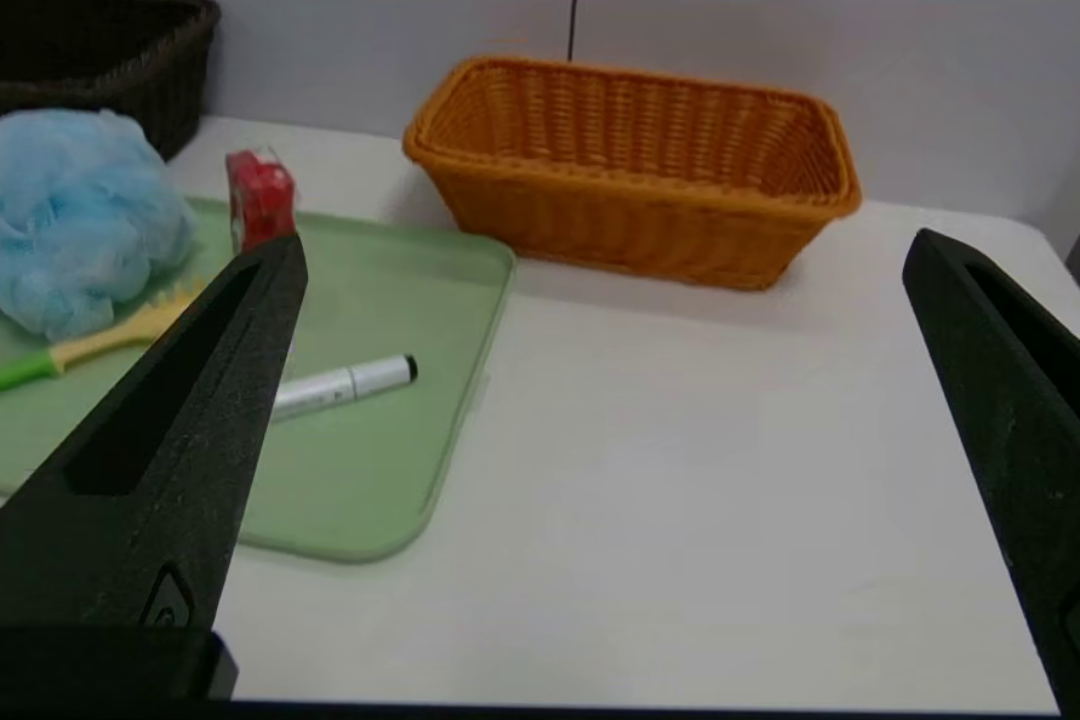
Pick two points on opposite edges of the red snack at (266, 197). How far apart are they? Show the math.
Real size ≈ 3.6 cm
Endpoints: (230, 201), (293, 195)
Apparent size = sqrt((293 - 230)^2 + (201 - 195)^2) = 63 px
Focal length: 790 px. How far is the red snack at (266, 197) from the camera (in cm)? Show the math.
Depth = focal length * real size / apparent size = 790 * 3.6 / 63 = 45.1 cm
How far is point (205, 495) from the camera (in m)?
0.08
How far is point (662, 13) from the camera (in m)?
0.61
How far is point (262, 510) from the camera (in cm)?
37.2
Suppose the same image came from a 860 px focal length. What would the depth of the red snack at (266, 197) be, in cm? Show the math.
Depth = focal length * real size / apparent size = 860 * 3.6 / 63 = 49.1 cm
